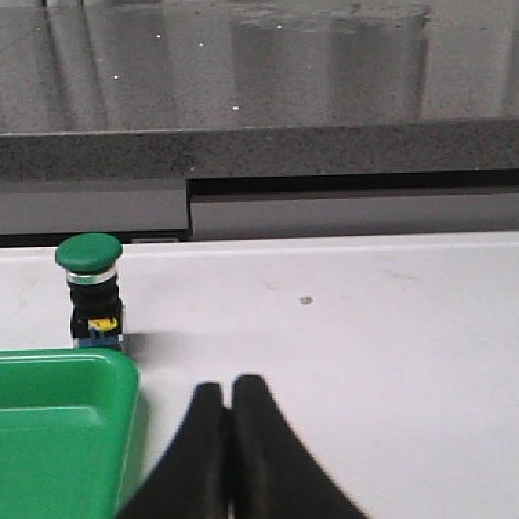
gripper pushed 10 cm where it points... still short of the green button at (87, 253)? Answer yes or no.
Yes
how far left-right is the green button at (87, 253) relative to the hand
Measure in centimetres. Reply in plain English.
The left/right displacement of the green button at (87, 253) relative to the tool tip is 8.3 cm left.
